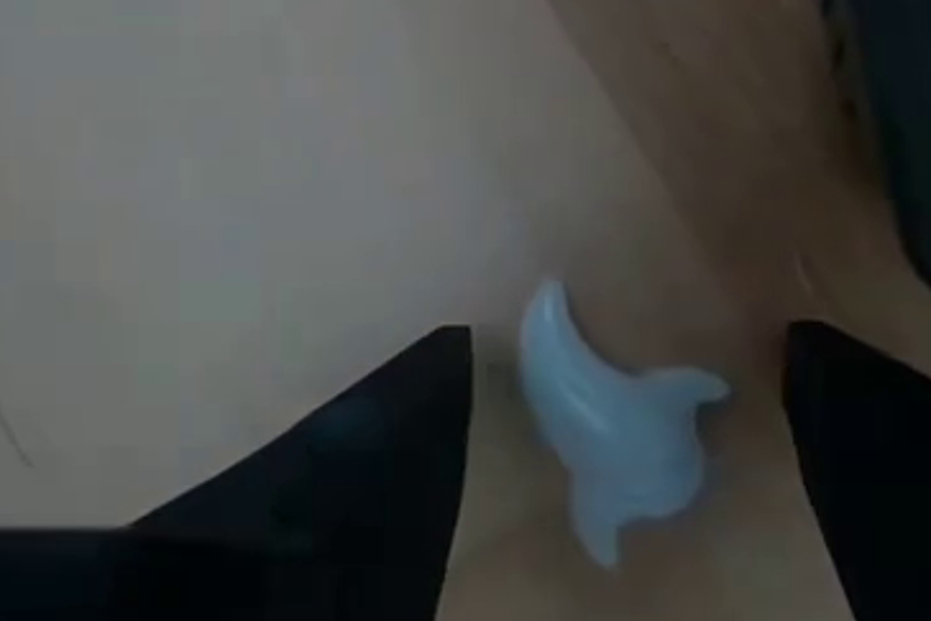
Question: Distance of the small white ghost-shaped plastic trinket from the gripper fingertips? Give it in centimeters. No need to be exact. Don't use digits.
Answer: One centimetre

